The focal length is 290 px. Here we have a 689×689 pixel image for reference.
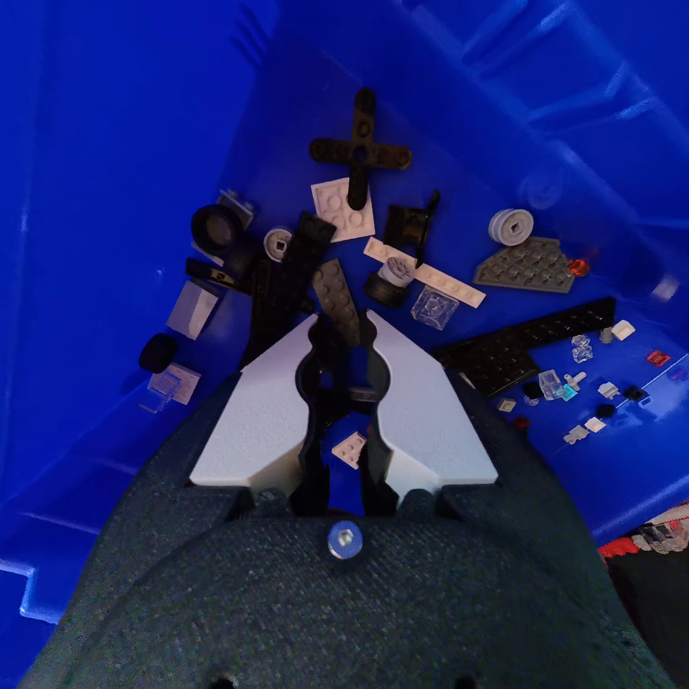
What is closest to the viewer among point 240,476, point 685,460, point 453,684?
point 453,684

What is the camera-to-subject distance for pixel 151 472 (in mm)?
65

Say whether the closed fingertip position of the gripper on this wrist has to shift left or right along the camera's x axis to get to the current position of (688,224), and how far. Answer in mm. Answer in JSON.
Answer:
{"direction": "right", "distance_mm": 89}

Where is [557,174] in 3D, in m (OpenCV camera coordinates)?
(0.065, -0.052, 0.089)

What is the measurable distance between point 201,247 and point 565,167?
0.13 m

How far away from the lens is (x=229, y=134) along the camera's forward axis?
0.371ft

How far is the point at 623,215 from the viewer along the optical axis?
3.47 inches

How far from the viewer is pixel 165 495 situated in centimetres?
6.1

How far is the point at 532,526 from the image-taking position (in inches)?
2.19

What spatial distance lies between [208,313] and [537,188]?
14.8 cm

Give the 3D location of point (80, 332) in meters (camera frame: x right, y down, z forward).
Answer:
(-0.090, -0.004, 0.099)

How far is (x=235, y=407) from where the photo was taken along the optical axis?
0.08 meters

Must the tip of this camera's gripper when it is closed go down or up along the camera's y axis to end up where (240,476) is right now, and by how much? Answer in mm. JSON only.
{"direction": "down", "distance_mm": 45}

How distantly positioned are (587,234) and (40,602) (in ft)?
0.77

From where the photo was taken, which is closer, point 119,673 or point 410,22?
point 119,673

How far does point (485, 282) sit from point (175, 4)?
138 millimetres

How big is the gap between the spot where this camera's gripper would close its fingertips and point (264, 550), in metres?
0.12

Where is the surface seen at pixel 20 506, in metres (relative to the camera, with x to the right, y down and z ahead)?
(-0.125, 0.062, 0.112)

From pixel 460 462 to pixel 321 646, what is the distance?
1.70 inches

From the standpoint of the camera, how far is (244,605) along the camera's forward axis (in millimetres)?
43

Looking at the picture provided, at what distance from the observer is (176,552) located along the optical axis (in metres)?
0.05

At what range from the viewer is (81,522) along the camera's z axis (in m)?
0.12

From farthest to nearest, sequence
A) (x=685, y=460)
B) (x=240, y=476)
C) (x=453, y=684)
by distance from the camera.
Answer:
(x=685, y=460) > (x=240, y=476) > (x=453, y=684)

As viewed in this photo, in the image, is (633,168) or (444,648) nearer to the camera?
(444,648)

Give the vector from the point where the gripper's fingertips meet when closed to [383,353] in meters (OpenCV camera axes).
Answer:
(0.013, 0.019, -0.050)

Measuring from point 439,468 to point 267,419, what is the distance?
4.5 cm

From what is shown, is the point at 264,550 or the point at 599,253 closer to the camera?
the point at 264,550
